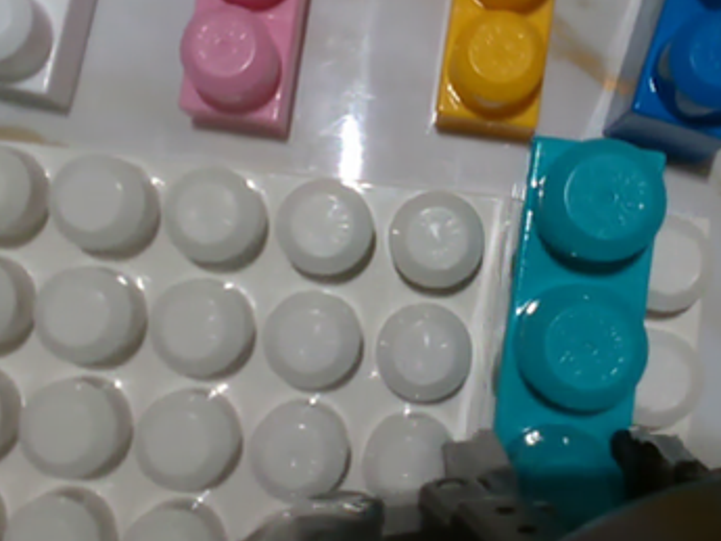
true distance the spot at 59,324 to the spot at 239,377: 5.2 cm.
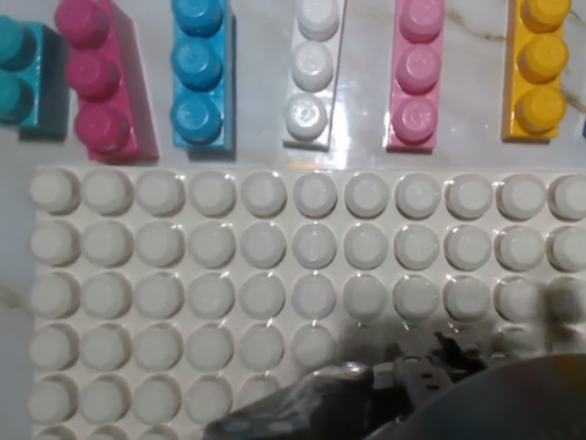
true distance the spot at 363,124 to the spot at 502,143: 9.5 cm.
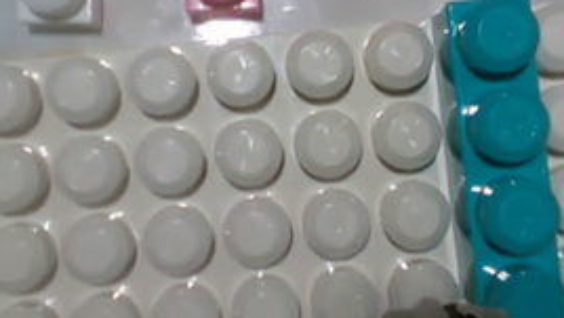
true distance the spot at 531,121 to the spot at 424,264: 8.0 cm.
